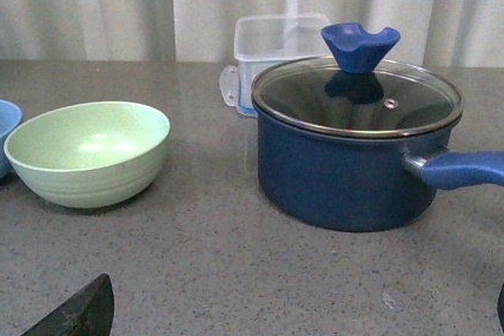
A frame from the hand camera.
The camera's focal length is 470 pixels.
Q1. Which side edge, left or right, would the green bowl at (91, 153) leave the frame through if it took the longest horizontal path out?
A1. right

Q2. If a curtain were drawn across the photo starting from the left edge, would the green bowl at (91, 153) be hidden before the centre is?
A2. yes

